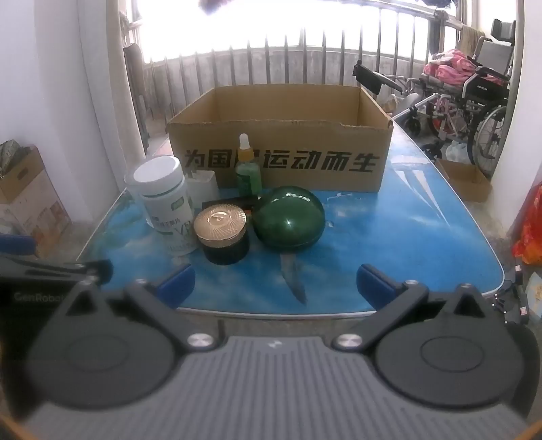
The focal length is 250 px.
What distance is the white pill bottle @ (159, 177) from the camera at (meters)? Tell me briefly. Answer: The white pill bottle @ (159, 177) appears at a camera distance of 0.23 m.
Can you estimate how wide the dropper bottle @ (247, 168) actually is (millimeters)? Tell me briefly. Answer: The physical width of the dropper bottle @ (247, 168) comes out to 29 mm.
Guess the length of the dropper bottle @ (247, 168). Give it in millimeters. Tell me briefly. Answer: The span of the dropper bottle @ (247, 168) along its longest direction is 85 mm.
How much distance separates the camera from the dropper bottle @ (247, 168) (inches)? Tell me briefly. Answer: The dropper bottle @ (247, 168) appears at a camera distance of 13 in.
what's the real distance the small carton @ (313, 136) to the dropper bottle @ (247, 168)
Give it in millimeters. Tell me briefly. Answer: The small carton @ (313, 136) and the dropper bottle @ (247, 168) are 95 mm apart.
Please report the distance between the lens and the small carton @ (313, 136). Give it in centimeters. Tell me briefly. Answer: The distance from the camera to the small carton @ (313, 136) is 31 cm.
